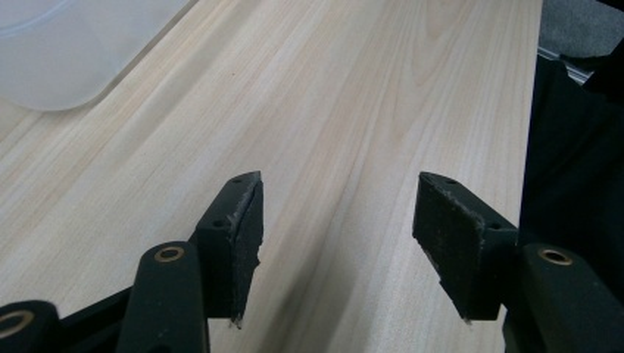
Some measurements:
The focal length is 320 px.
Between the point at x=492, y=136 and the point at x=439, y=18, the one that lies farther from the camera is the point at x=439, y=18.
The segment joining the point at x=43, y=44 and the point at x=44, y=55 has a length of 0.4 cm.
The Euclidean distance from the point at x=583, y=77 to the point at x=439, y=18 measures 124.2 cm.
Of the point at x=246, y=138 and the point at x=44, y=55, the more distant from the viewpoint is the point at x=246, y=138.
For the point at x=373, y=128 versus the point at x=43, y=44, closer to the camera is the point at x=43, y=44.
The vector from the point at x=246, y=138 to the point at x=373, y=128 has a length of 6.5 cm.
